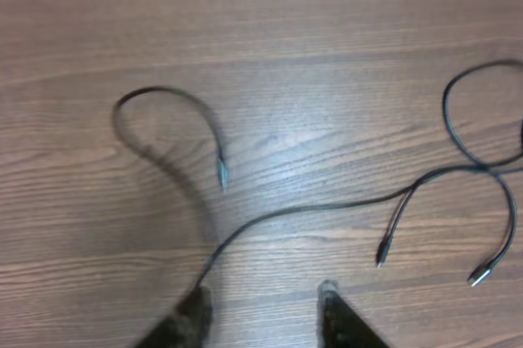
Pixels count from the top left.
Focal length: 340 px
Operator: From the jaws, how far left or right is the small plug near (480, 273)? Measure in cm. Reply in plain English.
Robot: With respect to the gripper tips, the lateral displacement of the small plug near (480, 273) is 27.2 centimetres to the right.
Operator: would 64 centimetres of forward travel leave the gripper short of the small plug near (480, 273)
Robot: No.
